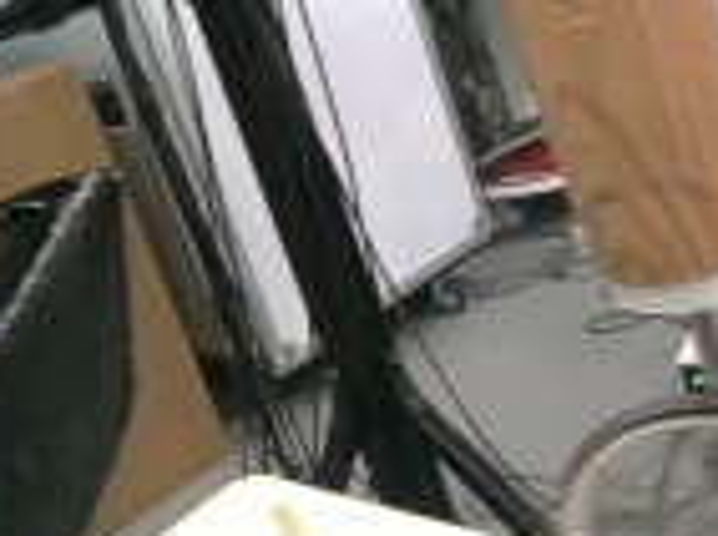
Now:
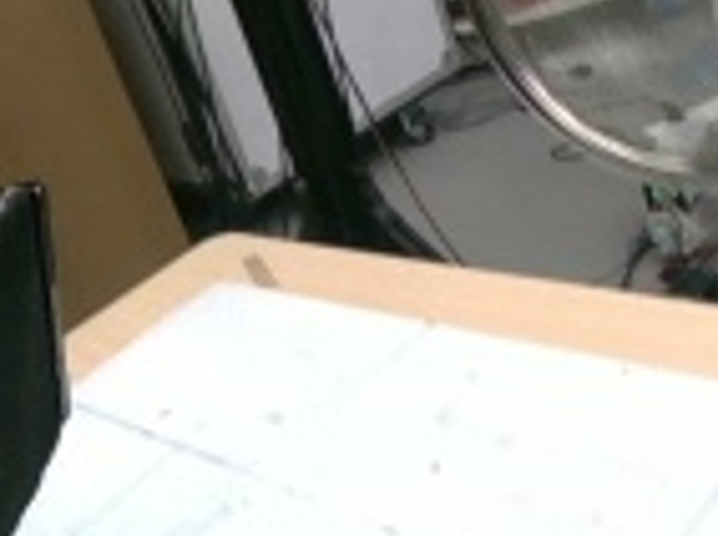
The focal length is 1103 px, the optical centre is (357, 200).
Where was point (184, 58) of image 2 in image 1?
[214, 252]
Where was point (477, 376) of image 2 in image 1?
out of view
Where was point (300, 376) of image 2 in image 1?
out of view
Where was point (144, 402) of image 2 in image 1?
out of view
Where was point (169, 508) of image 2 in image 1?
out of view
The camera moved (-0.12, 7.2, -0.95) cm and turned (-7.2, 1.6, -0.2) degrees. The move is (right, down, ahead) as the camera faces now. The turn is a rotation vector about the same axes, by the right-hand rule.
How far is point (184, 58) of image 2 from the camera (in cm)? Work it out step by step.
Match in image 1: (214, 252)
Lens distortion: small
Corrected for the turn = (214, 252) rotated by (7.2, -1.6, 0.2) degrees = (182, 113)
Disparity in y = 113 - 58 = 55 px
Pixels from centre = 113 - 200 = -87 px
Depth = (focal length * move down - pixels from centre * move ahead) / disparity = (1103 * 7.2 - (-87) * (-0.95)) / 55 = (7941.6 - 82.65) / 55 = 7858.95 / 55 = 142.9 cm
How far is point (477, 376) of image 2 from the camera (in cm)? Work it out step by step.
Match in image 1: out of view, so can't triangulate
Depth: about 53.0 cm
